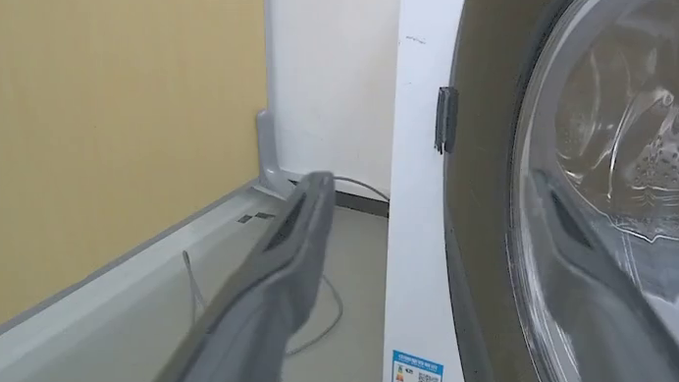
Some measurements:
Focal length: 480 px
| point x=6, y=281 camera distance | 82 centimetres |
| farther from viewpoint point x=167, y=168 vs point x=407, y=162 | point x=167, y=168 |
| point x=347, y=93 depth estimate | 112 centimetres |
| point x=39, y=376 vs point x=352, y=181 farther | point x=352, y=181 |
